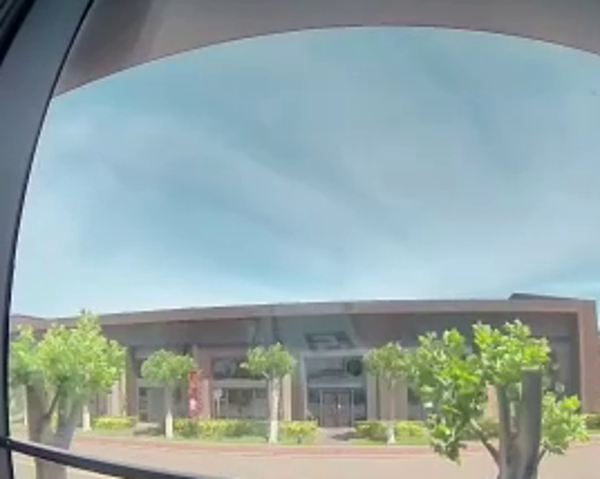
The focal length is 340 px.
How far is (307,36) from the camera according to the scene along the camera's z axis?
15.27 inches

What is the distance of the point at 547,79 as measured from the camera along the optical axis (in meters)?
0.321

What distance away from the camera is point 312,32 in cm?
38.9

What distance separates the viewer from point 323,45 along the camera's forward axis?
38.0cm

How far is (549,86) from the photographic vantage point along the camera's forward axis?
0.320 m

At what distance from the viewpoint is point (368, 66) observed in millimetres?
365
